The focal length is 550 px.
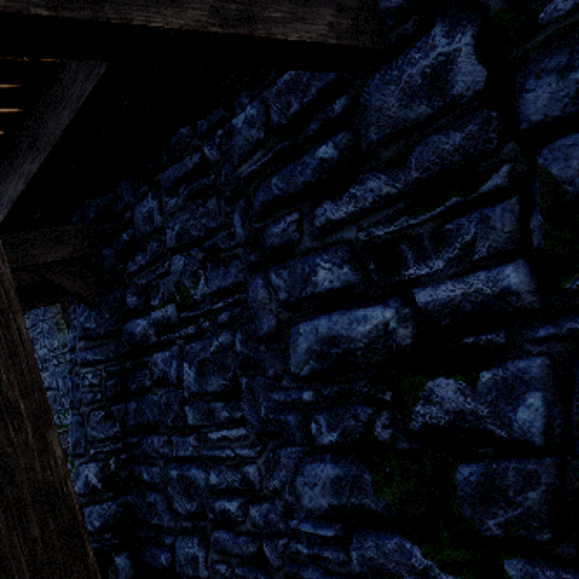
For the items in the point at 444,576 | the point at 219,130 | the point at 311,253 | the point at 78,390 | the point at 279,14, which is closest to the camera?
the point at 279,14

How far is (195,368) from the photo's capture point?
461 centimetres

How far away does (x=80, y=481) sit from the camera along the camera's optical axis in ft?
18.5

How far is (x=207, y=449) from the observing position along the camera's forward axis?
177 inches

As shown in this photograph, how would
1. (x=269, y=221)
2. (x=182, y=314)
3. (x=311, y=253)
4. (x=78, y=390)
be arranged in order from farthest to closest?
1. (x=78, y=390)
2. (x=182, y=314)
3. (x=269, y=221)
4. (x=311, y=253)

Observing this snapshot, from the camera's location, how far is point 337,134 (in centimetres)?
324

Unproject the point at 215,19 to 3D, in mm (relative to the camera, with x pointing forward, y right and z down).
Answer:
(2227, -300, -1081)

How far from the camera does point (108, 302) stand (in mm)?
5649

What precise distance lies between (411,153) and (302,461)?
2047 millimetres

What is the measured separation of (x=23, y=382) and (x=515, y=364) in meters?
2.04

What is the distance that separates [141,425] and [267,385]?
6.60ft

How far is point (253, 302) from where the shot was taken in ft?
13.2

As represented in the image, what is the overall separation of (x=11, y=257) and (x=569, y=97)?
15.5 feet

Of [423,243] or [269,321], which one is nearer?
[423,243]

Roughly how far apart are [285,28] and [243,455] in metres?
2.95

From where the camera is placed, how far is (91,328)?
566 cm

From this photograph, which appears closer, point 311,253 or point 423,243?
point 423,243

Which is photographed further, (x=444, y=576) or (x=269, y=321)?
(x=269, y=321)

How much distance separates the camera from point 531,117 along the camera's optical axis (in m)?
2.40

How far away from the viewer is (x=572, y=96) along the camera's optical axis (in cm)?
229

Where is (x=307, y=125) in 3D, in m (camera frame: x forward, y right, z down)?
(3.47, 0.11, -1.02)

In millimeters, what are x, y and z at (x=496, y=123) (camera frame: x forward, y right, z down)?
(2548, 920, -739)

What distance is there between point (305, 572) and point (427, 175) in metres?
2.63
